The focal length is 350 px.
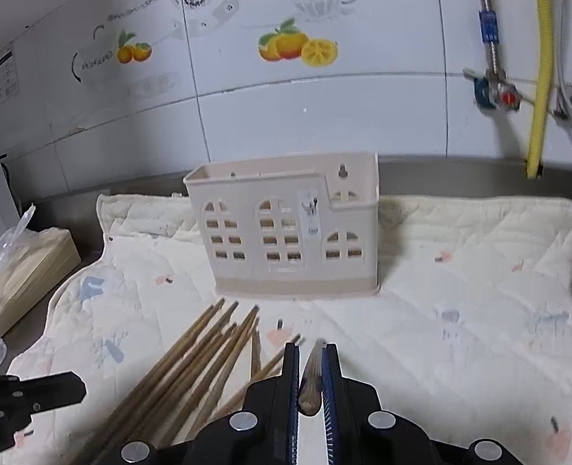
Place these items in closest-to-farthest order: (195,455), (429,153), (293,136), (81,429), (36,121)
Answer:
1. (195,455)
2. (81,429)
3. (429,153)
4. (293,136)
5. (36,121)

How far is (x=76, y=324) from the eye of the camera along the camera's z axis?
0.38 m

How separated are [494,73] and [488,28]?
54mm

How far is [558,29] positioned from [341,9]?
0.885 feet

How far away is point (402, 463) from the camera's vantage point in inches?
2.30

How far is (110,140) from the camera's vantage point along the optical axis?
1.685 feet

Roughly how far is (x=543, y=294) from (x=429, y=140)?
0.773ft

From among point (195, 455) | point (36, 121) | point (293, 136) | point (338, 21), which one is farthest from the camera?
point (36, 121)

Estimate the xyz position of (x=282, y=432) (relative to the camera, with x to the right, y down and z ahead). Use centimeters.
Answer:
(-0.1, 4.7, 7.2)

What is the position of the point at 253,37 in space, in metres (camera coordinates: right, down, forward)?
(-0.045, -0.253, 0.398)

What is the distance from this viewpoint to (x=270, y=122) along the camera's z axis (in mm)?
449

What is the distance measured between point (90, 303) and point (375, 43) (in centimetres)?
49.9

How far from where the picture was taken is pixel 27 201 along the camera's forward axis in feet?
2.07

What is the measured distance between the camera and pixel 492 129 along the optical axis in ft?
1.24

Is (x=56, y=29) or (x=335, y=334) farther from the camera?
(x=56, y=29)

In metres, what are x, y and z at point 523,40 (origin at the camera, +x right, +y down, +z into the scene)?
(0.286, -0.249, 0.308)

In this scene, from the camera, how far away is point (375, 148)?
0.43 m

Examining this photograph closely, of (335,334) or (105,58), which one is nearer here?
(335,334)

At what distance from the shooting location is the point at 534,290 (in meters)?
0.31

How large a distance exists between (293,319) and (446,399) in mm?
169

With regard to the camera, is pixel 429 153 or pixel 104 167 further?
pixel 104 167

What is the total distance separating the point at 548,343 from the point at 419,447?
0.29 meters

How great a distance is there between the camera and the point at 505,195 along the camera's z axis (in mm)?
387
